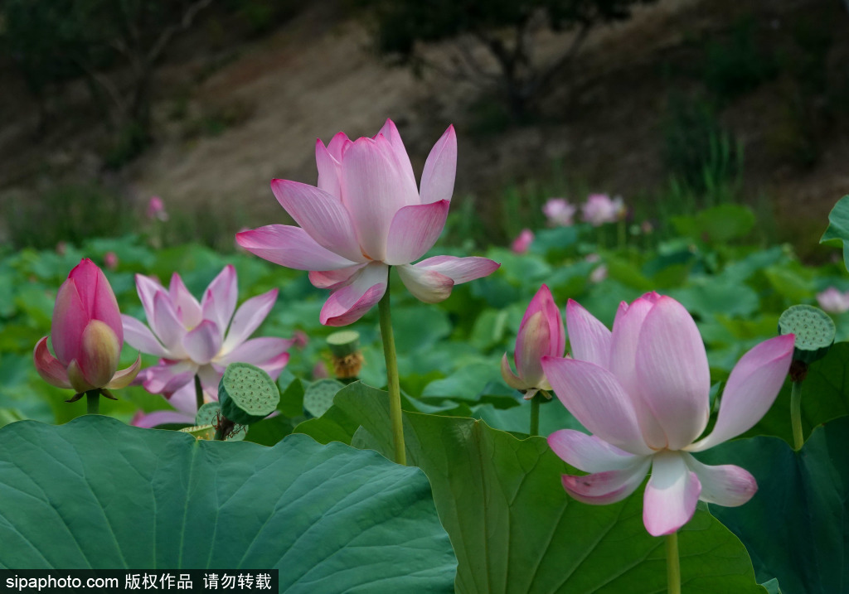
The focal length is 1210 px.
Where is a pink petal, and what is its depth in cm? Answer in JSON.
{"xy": [674, 372], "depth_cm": 93.6}
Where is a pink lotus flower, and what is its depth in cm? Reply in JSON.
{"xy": [368, 224], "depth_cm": 109.2}
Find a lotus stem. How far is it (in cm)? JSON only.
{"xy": [391, 376], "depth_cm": 108.0}
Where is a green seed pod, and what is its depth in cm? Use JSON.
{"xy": [247, 393], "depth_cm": 110.5}
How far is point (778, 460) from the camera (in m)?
1.196
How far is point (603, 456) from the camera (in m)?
0.974
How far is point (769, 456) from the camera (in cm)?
119.9
